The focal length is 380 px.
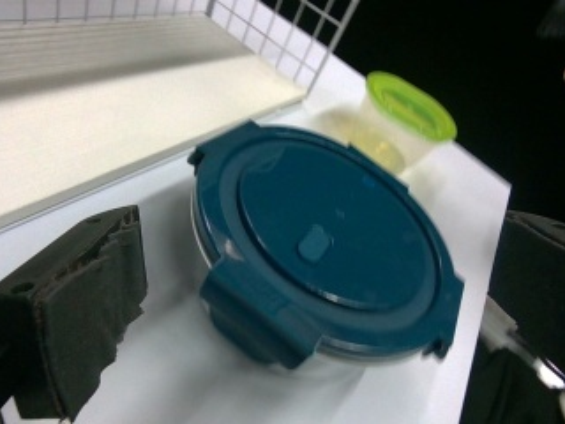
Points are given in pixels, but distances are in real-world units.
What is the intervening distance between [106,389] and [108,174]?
12.3 centimetres

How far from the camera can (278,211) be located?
182mm

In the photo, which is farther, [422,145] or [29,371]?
[422,145]

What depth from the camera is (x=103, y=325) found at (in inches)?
2.97

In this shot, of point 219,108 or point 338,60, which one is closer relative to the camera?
point 219,108

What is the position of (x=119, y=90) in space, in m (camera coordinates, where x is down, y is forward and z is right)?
(-0.089, 0.281, -0.120)

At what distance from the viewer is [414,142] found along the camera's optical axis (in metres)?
0.358

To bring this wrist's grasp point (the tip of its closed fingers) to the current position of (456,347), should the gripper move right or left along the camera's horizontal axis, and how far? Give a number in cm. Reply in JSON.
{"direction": "right", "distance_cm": 11.3}

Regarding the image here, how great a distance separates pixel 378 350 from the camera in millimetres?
153

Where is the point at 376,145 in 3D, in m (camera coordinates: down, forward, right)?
(-0.065, 0.379, 0.093)

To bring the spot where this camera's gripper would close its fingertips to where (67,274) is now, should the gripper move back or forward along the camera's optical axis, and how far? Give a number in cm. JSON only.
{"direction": "back", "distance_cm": 4.8}

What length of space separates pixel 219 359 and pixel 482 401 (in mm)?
251

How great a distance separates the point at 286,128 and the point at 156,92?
12.6cm

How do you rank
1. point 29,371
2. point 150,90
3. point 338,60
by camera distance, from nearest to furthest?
point 29,371
point 150,90
point 338,60

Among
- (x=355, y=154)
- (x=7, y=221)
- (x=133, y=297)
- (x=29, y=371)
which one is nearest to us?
(x=29, y=371)

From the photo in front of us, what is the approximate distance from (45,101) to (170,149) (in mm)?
82

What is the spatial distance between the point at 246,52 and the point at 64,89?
0.211 m

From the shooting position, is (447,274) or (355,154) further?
(355,154)

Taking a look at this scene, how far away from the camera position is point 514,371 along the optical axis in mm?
342

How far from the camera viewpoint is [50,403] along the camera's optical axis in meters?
0.063

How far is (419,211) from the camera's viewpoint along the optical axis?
0.232 metres

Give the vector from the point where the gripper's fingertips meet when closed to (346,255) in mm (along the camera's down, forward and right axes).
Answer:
(13, 68, 21)

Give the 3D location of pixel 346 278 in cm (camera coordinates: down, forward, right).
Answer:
(2.9, 17.1, 2.9)

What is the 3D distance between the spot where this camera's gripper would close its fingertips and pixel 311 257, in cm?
5.7

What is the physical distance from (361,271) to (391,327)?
0.092 ft

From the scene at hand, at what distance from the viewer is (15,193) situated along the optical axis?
0.634 ft

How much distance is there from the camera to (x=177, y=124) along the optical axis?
0.933ft
